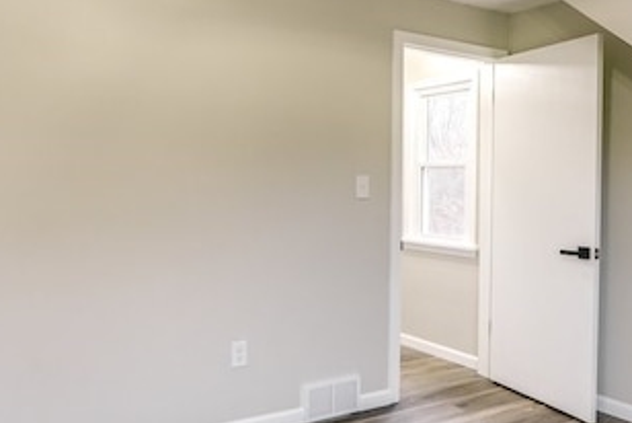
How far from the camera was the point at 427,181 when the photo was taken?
4.66 m

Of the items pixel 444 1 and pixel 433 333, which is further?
pixel 433 333

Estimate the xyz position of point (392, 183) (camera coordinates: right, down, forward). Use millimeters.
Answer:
(428, -159, 3396)

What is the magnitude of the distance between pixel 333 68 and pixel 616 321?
2068 mm

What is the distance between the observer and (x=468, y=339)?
4152 mm

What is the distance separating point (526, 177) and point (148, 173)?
7.07 feet

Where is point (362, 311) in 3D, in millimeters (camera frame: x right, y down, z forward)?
(250, 541, 3348)

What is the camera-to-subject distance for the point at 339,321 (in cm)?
327

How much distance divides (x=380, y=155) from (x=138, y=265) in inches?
56.7

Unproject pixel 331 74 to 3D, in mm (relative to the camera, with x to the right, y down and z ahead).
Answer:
(79, -720, 3158)

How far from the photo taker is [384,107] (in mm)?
3351

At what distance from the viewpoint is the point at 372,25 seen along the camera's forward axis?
3.28 meters

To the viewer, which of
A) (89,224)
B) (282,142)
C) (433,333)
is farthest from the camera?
(433,333)

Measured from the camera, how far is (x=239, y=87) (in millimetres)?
2888

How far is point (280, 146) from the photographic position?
9.94 feet

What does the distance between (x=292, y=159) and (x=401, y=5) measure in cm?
112

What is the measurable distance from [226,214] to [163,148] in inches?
17.2

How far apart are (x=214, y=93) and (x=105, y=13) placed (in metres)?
0.59

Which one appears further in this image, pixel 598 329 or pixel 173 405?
pixel 598 329

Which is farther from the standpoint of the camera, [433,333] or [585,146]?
[433,333]

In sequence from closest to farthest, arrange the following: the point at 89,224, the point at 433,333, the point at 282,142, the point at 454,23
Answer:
the point at 89,224, the point at 282,142, the point at 454,23, the point at 433,333

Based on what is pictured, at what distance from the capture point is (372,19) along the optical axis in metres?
3.27

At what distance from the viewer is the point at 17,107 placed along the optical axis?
2383mm
